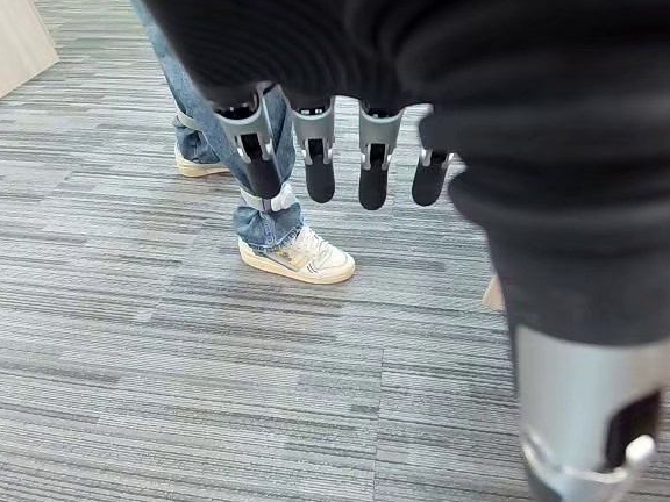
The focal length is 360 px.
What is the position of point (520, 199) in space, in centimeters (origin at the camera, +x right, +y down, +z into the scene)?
(3.0, -0.8, 6.1)

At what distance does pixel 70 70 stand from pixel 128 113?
1.711ft

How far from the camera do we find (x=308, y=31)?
0.076 m

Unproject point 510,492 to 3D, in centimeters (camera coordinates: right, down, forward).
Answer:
(22.7, 31.3, 45.4)

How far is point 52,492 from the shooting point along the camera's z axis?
1.573 ft

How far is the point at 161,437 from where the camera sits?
52.3 centimetres

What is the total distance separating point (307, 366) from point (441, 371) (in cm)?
21.7

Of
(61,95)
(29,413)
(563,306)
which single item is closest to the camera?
(563,306)

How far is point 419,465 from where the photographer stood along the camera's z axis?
18.93 inches

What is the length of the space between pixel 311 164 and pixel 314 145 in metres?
0.013

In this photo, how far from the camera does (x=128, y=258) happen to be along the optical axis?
2.605 ft

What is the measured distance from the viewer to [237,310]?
68.5 centimetres

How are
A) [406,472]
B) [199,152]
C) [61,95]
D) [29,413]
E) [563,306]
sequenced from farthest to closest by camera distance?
[61,95], [199,152], [29,413], [406,472], [563,306]

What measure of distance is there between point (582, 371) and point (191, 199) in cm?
96.1

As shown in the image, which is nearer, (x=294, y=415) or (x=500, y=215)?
(x=500, y=215)

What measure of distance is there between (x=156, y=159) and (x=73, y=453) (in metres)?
0.779

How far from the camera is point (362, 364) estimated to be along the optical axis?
0.591 m

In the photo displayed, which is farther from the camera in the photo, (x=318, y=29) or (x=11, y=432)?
(x=11, y=432)

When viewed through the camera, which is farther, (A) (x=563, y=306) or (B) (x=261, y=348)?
(B) (x=261, y=348)

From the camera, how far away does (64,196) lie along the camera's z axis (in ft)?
3.119

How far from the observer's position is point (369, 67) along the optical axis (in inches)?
3.27

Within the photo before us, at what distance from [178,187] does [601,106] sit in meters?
1.021

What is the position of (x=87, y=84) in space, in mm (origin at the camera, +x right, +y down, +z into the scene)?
(-916, -615, 1397)
